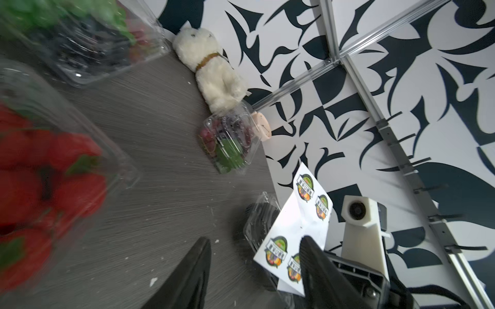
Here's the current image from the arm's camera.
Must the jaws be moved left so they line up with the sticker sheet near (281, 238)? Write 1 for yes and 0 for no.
0
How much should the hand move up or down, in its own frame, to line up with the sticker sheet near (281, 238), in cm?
4.0 centimetres down.
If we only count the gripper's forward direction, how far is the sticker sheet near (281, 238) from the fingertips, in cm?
3.5 centimetres.
